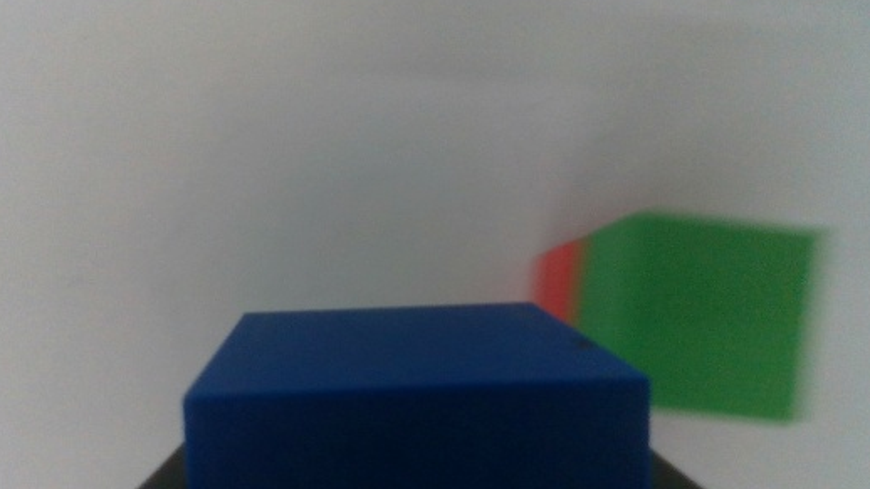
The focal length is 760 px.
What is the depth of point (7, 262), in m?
0.28
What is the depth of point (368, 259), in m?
0.29
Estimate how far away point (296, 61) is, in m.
0.29
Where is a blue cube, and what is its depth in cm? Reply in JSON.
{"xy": [420, 437], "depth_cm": 8.7}
